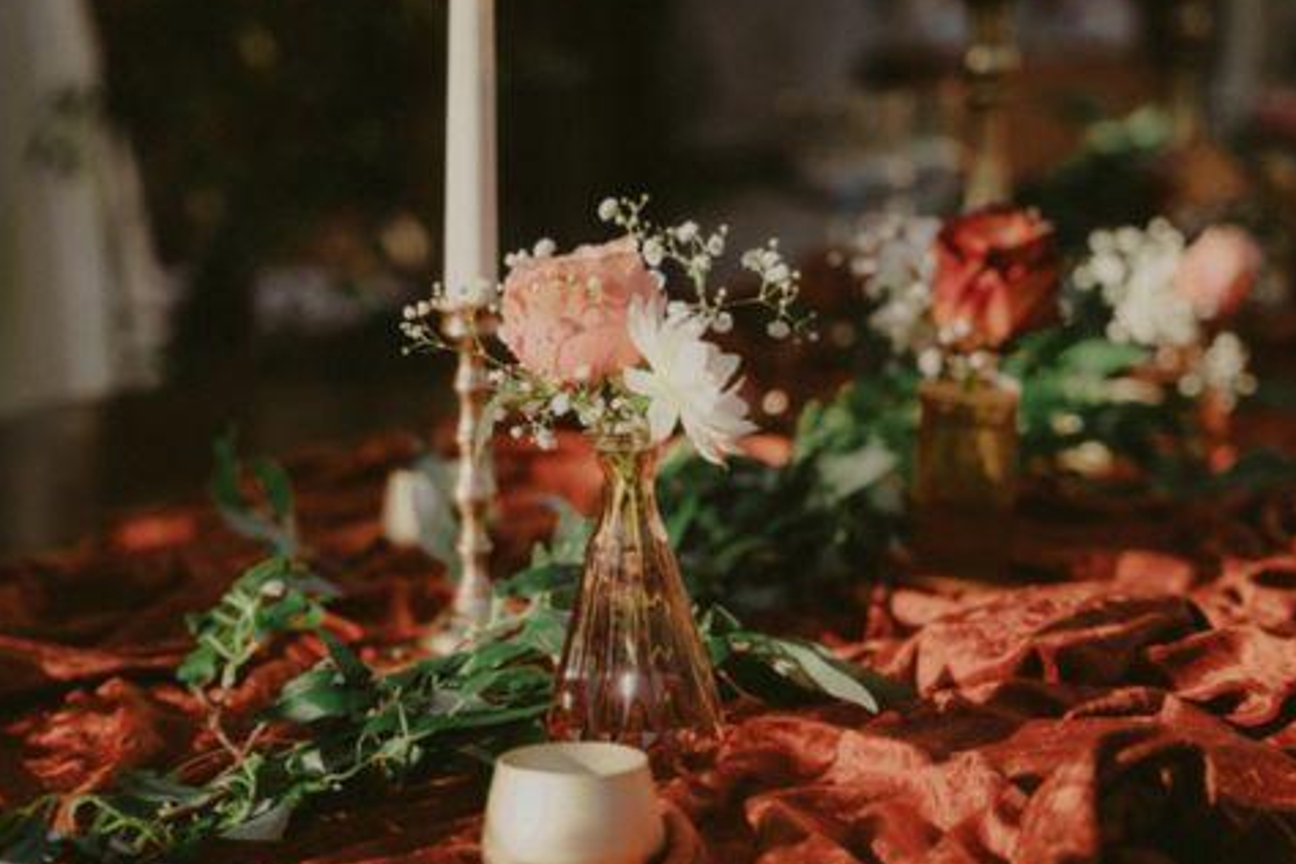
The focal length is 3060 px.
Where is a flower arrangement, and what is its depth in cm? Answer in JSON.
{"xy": [619, 332], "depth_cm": 128.9}
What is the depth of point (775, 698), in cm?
142.5
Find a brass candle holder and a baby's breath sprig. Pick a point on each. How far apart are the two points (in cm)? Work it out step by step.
Brass candle holder: at (471, 479), depth ≈ 148.7 cm
Baby's breath sprig: at (704, 263), depth ≈ 134.2 cm
Offset in the image plane ≈ 14.6 cm
Depth offset = 148.7 − 134.2 = 14.5 cm
Distance = √(offset in the image plane² + depth offset²) = √(14.6² + 14.5²) = 20.6 cm
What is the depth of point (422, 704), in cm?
136.4
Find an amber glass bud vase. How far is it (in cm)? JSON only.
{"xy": [632, 627], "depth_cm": 132.6}
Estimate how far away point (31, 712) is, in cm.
146.3
